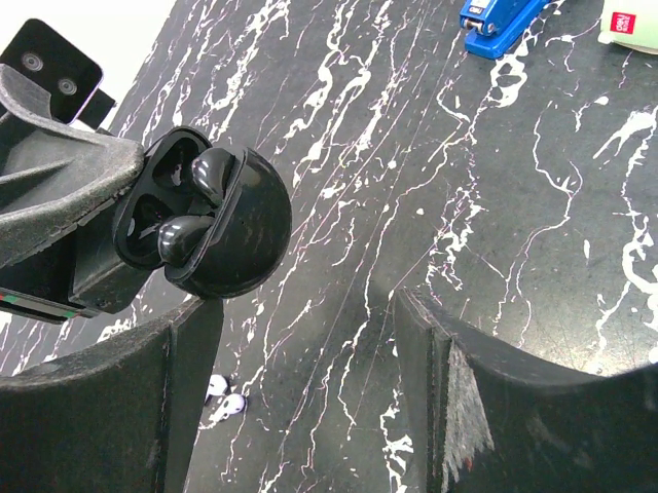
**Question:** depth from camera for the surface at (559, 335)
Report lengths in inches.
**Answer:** About 8.3 in.

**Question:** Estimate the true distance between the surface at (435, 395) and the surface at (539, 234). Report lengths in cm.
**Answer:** About 17.2 cm.

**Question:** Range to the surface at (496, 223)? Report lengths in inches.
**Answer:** About 9.8 in.

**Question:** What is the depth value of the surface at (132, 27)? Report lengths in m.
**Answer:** About 0.625 m.

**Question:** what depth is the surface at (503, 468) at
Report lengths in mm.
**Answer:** About 69 mm.

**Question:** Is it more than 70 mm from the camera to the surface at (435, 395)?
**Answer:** Yes.

